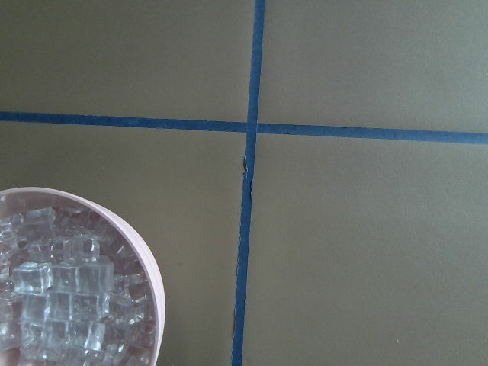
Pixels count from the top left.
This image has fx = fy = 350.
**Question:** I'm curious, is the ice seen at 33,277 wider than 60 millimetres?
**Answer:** nope

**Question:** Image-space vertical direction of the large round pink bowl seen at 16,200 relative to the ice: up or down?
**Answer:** up

